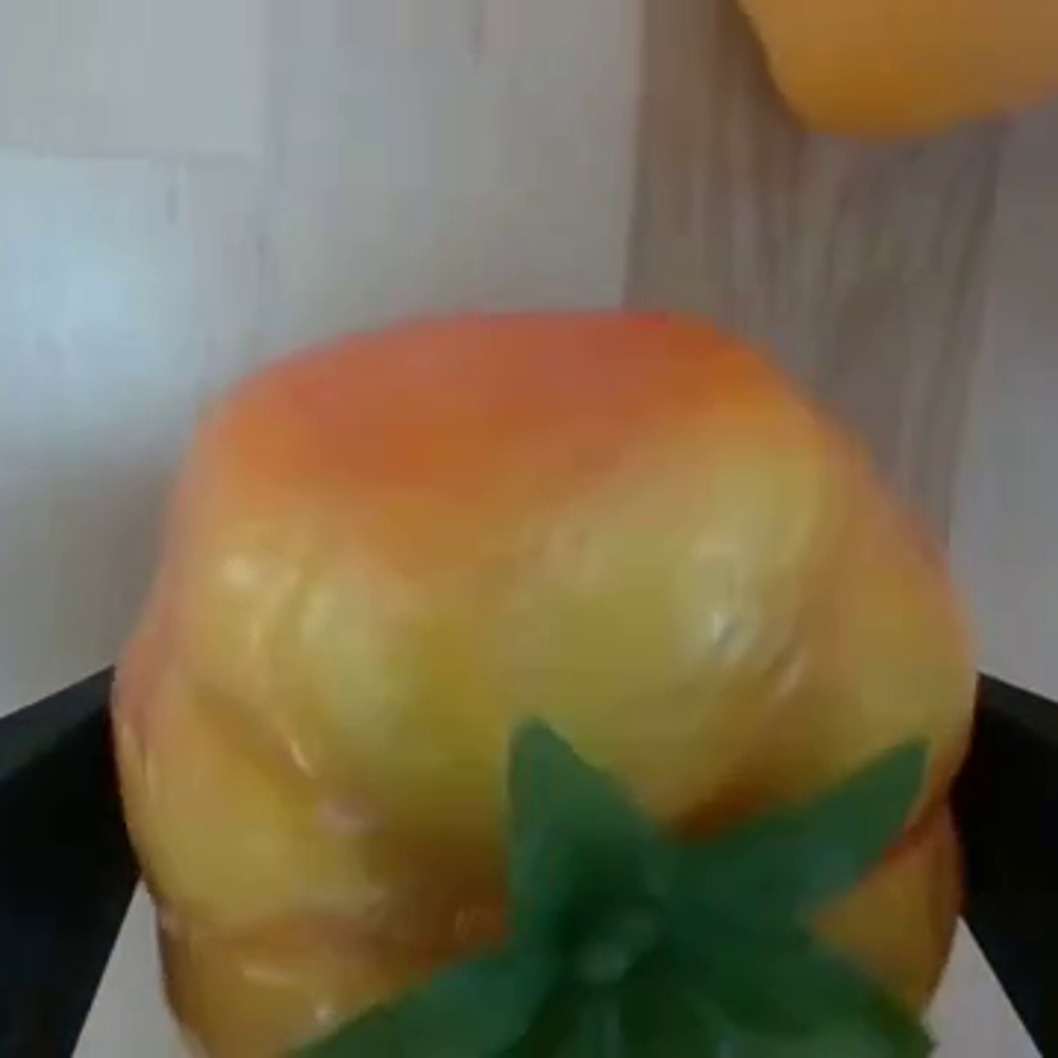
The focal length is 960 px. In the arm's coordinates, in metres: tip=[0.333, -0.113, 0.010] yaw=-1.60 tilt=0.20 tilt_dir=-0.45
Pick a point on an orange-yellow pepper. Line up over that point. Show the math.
Orange-yellow pepper: at (553, 692)
Where the gripper would land: (529, 705)
Offset right in the image: about -0.005 m, after correcting for the viewing angle (in raw pixels, the point is right of the landing spot)
Offset up in the image: about 0.016 m
Image right, in the arm's axes = (cos(yaw), sin(yaw)) = (cos(-1.60), sin(-1.60)) = (-0.029, -1.000)
Image up, in the arm's axes = (-sin(yaw), cos(yaw)) = (1.000, -0.029)
Move = offset right * image right + offset up * image up = -0.005 * (-0.029, -1.000) + 0.016 * (1.000, -0.029) = (0.016, 0.005) m
New position = tip + move = (0.333, -0.113) + (0.016, 0.005) = (0.349, -0.108) m
Length of the move = sqrt(0.016^2 + 0.005^2) = 0.017 m
Already lined up (within 0.02 m)? 0.017 < 0.02, so yes
